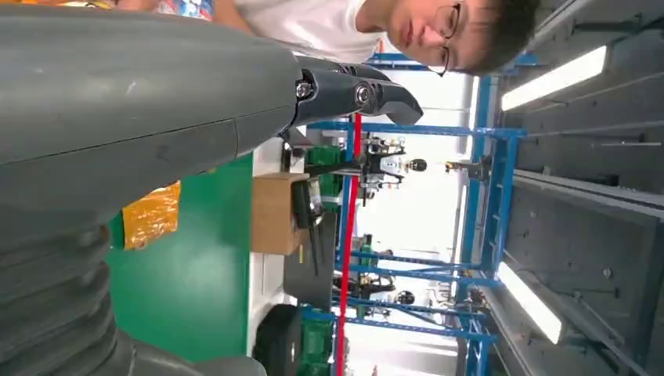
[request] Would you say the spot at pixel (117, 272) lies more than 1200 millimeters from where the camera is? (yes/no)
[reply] no
